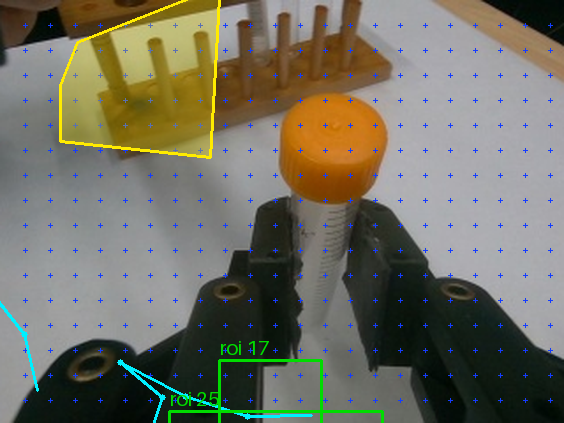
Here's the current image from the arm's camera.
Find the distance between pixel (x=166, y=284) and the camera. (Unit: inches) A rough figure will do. Pixel (x=166, y=284) sits about 9 inches away.
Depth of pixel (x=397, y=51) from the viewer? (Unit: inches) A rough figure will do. Maybe 15 inches.
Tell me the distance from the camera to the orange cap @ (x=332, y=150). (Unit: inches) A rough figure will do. The depth is 2 inches.
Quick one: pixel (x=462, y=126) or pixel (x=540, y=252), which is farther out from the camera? Pixel (x=462, y=126).
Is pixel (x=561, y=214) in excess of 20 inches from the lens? no
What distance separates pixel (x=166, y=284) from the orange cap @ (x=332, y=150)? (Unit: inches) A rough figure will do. About 7 inches apart.
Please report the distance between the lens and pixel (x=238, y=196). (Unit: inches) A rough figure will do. 10 inches or so.
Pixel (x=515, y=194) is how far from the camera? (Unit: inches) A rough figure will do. It's roughly 10 inches from the lens.
